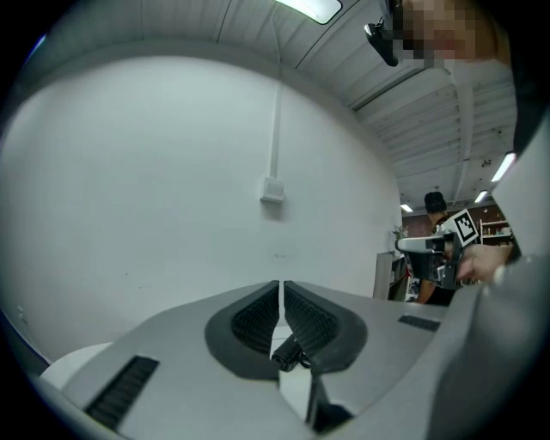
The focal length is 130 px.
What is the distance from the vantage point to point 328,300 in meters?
0.070

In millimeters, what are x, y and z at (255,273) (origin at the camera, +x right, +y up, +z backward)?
(-81, -210, -474)

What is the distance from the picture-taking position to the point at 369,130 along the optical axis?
3.994 ft

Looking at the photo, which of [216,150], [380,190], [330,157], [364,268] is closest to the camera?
[216,150]

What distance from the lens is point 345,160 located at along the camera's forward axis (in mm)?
830

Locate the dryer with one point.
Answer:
(287, 351)

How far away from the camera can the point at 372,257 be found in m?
0.899

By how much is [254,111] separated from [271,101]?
15.5cm

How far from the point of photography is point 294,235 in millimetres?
569

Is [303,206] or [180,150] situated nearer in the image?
[180,150]

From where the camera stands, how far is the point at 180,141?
378mm

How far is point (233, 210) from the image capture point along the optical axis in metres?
0.458

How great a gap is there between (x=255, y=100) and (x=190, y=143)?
432 millimetres

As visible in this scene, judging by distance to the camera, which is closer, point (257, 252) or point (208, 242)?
point (208, 242)

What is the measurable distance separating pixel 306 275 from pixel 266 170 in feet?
1.687

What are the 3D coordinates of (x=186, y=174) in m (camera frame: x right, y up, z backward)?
(-0.319, 0.157, -0.389)

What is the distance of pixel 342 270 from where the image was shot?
0.707 metres

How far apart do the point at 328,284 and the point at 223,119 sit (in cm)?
97.3
